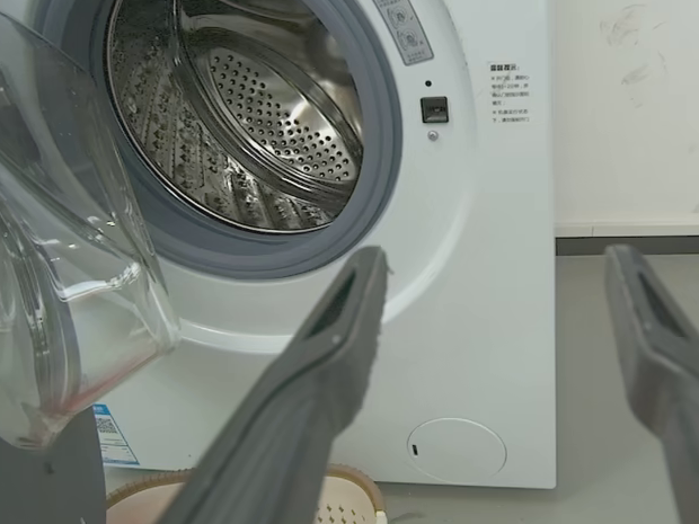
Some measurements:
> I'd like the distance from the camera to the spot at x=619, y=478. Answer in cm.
66.7 cm
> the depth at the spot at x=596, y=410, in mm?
768 mm
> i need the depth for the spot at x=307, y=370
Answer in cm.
8.9 cm
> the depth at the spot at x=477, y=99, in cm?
43.1 cm
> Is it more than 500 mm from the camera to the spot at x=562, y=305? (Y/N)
Y
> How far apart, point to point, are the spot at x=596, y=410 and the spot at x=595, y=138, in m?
0.514 m
